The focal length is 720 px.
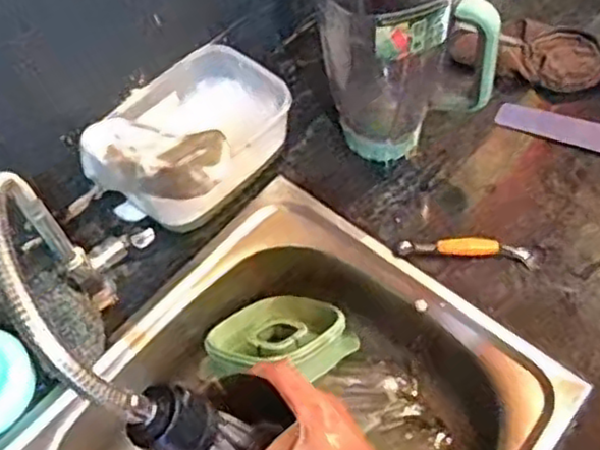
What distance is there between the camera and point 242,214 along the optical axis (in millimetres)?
810

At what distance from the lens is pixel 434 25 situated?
645mm

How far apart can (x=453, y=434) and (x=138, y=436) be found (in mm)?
366

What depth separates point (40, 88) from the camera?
26.90 inches

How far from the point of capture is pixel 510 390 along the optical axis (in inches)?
26.94

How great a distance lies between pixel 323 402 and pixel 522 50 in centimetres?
54.9

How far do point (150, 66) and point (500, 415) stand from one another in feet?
1.671

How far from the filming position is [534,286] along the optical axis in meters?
0.727

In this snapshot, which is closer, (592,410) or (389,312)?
(592,410)

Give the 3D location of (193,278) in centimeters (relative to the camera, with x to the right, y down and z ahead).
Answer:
(-10.8, 5.5, 76.9)

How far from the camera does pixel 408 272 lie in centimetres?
74.4

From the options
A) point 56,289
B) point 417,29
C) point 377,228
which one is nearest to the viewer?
point 417,29

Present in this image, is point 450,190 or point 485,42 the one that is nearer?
point 485,42

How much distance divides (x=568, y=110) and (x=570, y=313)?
0.916 feet

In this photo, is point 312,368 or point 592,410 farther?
point 312,368

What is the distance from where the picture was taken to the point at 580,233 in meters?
0.753

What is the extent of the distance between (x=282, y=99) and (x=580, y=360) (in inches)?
16.45

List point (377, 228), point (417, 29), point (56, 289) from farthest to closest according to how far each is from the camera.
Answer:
point (377, 228), point (56, 289), point (417, 29)

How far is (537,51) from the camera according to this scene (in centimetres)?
89.2

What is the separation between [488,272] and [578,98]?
28.1 centimetres

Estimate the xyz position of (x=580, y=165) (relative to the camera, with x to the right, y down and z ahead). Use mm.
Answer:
(330, -70, 805)

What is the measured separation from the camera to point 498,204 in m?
0.801

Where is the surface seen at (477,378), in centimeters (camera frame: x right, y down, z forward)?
(18.1, 15.4, 71.3)
